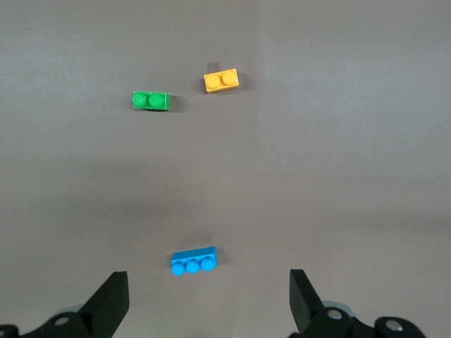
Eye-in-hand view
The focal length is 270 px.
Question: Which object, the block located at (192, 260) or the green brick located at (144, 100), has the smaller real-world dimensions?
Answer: green brick

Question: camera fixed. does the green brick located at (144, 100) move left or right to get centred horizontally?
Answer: right

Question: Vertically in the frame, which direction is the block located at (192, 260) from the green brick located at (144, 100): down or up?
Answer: down

